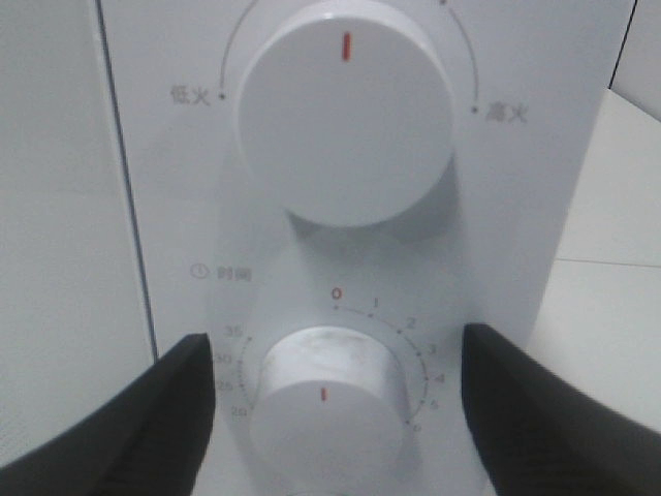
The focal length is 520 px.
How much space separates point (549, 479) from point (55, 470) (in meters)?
0.069

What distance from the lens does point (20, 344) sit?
13.7cm

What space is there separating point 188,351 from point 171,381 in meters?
0.012

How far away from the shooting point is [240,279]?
0.396 feet

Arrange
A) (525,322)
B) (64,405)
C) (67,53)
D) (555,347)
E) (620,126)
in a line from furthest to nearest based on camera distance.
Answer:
(620,126), (555,347), (64,405), (525,322), (67,53)

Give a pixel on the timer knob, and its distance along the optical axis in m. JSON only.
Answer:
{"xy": [325, 397], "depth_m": 0.113}

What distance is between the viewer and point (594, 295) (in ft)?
1.226

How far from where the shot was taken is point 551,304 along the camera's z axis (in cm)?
35.9

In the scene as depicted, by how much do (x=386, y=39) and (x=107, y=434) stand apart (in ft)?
0.235

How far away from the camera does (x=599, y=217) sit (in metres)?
0.485

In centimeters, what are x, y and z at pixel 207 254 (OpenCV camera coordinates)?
(-2.8, 0.6, 11.8)

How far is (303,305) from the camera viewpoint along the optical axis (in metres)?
0.123

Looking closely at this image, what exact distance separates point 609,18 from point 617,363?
28.0cm

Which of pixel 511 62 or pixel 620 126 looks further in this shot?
pixel 620 126

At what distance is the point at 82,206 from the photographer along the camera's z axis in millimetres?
115

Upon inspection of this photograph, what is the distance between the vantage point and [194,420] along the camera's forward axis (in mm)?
103

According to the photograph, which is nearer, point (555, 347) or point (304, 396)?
point (304, 396)

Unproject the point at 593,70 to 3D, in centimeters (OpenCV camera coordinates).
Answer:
(4.7, -2.8, 9.3)
